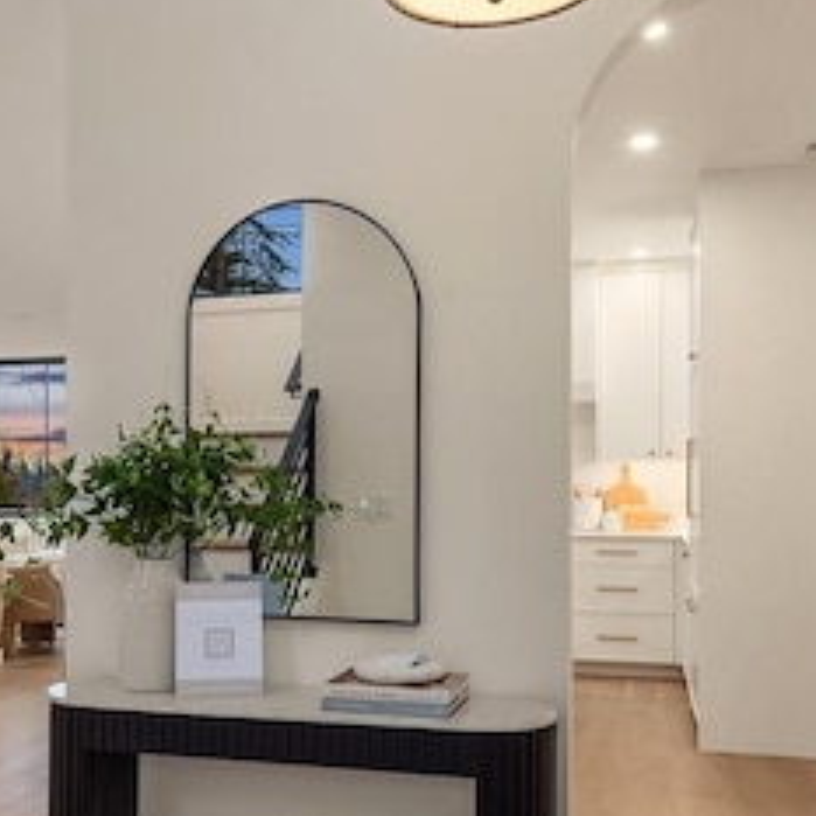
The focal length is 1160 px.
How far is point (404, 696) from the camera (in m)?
2.511
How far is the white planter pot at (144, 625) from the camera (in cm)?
273.0
